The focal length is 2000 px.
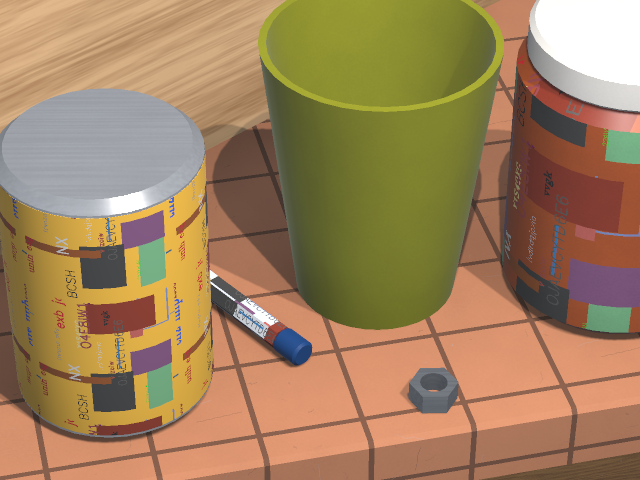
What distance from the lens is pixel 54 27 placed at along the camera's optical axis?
78.1cm

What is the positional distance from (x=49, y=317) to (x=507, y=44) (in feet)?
1.076

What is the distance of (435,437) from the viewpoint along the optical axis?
74.0cm

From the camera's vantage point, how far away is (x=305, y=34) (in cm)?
77.2

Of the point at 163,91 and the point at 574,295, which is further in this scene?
the point at 163,91

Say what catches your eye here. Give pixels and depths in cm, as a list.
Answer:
- nut (433, 382): 75.5 cm
- cup (378, 163): 72.1 cm

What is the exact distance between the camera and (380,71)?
79.2 cm

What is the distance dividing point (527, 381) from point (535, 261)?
0.155 ft

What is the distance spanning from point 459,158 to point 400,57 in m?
0.070

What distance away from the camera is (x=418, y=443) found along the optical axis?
2.427ft

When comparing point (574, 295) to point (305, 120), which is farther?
point (574, 295)

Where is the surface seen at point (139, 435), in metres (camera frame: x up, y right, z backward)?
(-0.072, -0.066, -0.738)

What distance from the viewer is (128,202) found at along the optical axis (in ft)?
2.199

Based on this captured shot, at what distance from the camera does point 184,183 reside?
682 millimetres

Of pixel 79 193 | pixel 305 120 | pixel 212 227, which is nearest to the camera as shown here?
pixel 79 193

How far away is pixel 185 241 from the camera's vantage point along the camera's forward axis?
69.5 centimetres

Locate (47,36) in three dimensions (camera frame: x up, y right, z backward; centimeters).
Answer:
(7.9, -10.6, -78.1)

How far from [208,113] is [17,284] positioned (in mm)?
187
